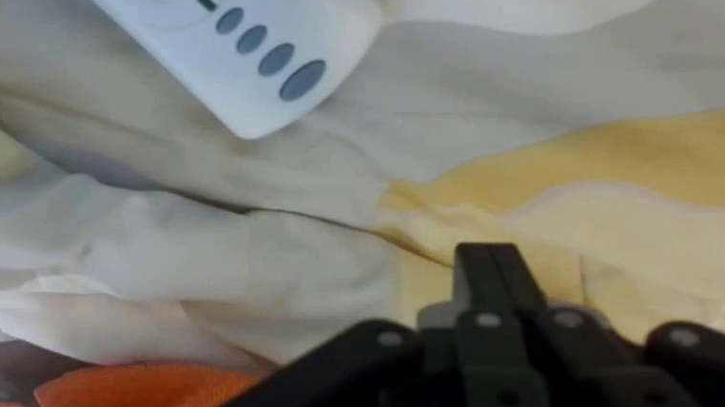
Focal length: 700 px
* **range to the spot at pixel (x=249, y=341):** 28 cm.
* **closer: the spot at pixel (x=205, y=29) or the spot at pixel (x=467, y=149):** The spot at pixel (x=205, y=29).
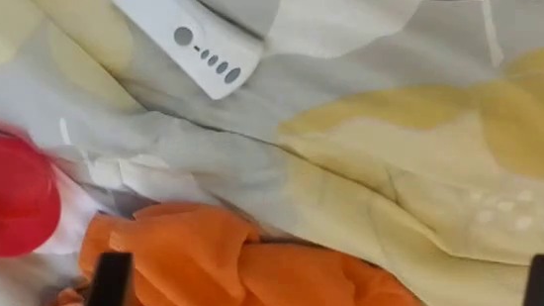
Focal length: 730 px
* **range to the spot at pixel (x=437, y=275):** 69 cm.
* **closer: the spot at pixel (x=60, y=251) or the white remote at (x=187, y=25):** The white remote at (x=187, y=25).
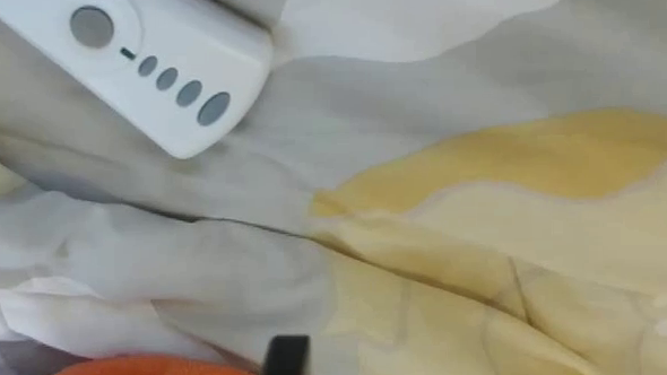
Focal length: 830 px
* **range to the large round grey button at (x=91, y=26):** 30 cm.
* **closer: the spot at pixel (x=499, y=310) or the spot at pixel (x=511, y=48):** The spot at pixel (x=511, y=48).
